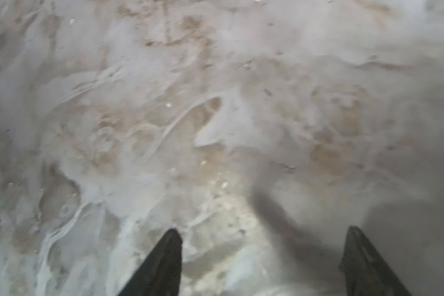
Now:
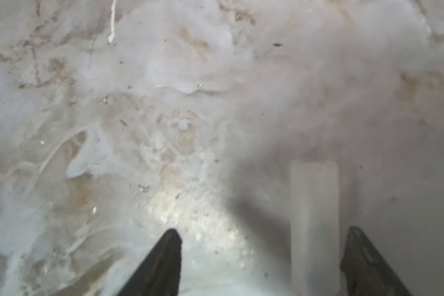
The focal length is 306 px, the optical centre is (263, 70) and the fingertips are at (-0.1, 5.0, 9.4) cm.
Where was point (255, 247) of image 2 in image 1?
[436, 257]
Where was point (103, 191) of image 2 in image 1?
[237, 166]
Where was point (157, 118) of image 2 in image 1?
[312, 91]
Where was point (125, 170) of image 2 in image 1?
[266, 145]
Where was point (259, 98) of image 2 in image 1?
out of view
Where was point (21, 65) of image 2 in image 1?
[150, 21]
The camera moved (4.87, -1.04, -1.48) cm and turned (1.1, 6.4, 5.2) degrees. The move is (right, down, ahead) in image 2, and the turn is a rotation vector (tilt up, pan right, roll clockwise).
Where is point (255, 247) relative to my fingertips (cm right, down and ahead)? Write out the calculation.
Same point in image 1: (436, 257)
Lens distortion: small
Corrected for the turn = (436, 257) rotated by (-1.1, -6.4, -5.2) degrees = (410, 240)
Shift in x = 410 - 255 = 155 px
Pixels from centre = 410 - 263 = 147 px
Depth = (focal length · move right - pixels from centre · move ahead) / shift = (306 · 4.87 - 147 · (-1.48)) / 155 = (1490.22 - (-217.56)) / 155 = 1707.78 / 155 = 11.0 cm
Right of the camera ≈ -0.3 cm
Down from the camera ≈ 6.0 cm
From the fingertips = (right, down, depth) - fingertips = (-0.3, 6.0, 11.0) - (-0.1, 5.0, 9.4) = (-0.2, 1.0, 1.6) cm
Would the fingertips close on that exact spot? maybe
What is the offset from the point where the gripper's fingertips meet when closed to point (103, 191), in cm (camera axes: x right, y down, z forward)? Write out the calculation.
Same point in image 1: (237, 166)
Lens distortion: small
Corrected for the turn = (237, 166) rotated by (-1.1, -6.4, -5.2) degrees = (211, 178)
Shift in x = 211 - 103 = 108 px
Pixels from centre = 211 - 263 = -52 px
Depth = (focal length · move right - pixels from centre · move ahead) / shift = (306 · 4.87 - (-52) · (-1.48)) / 108 = (1490.22 - 76.96) / 108 = 1413.26 / 108 = 13.1 cm
Right of the camera ≈ -6.8 cm
Down from the camera ≈ 4.9 cm
From the fingertips = (right, down, depth) - fingertips = (-6.8, 4.9, 13.1) - (-0.1, 5.0, 9.4) = (-6.7, -0.1, 3.7) cm
Would the fingertips close on that exact spot? no
